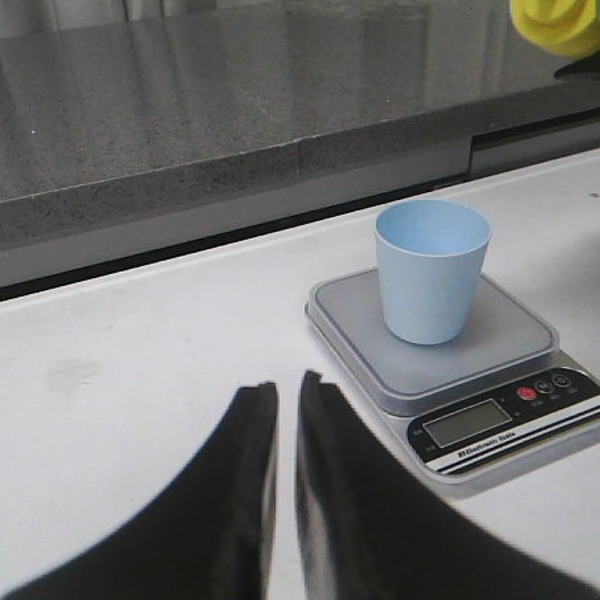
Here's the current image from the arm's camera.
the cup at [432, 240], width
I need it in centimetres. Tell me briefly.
Around 6.4 cm, I'd say.
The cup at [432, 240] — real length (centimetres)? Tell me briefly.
Looks like 10.1 cm.
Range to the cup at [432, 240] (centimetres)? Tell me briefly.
Close to 46.1 cm.
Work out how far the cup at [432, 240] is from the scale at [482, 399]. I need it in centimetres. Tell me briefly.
roughly 11.4 cm
